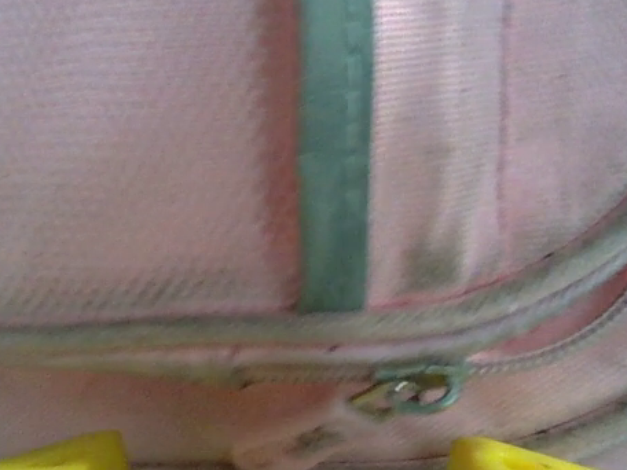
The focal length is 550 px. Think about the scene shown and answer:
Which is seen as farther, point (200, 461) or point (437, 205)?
point (200, 461)

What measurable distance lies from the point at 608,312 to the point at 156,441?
0.083 meters

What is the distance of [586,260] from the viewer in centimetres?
8.2

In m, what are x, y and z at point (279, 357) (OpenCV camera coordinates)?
(-0.005, 0.018, 0.077)

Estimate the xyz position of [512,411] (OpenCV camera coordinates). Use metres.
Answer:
(0.035, 0.031, 0.097)

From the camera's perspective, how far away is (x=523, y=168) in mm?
82

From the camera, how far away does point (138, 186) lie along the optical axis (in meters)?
0.074

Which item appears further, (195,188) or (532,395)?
(532,395)

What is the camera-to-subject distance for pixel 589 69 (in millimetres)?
84

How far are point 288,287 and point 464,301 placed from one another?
26 mm

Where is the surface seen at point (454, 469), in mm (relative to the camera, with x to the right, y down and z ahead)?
(24, 41, 93)

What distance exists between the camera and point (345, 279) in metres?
0.076

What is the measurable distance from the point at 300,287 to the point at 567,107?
48 mm

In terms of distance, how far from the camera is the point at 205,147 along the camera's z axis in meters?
0.074

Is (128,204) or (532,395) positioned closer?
(128,204)

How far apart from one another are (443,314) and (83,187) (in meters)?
0.054

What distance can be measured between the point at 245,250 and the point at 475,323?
35 mm

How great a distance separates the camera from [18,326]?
78 millimetres

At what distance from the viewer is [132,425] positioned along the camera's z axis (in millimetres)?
98

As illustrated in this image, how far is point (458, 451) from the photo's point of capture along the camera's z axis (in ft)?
0.301

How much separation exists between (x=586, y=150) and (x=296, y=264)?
0.047m
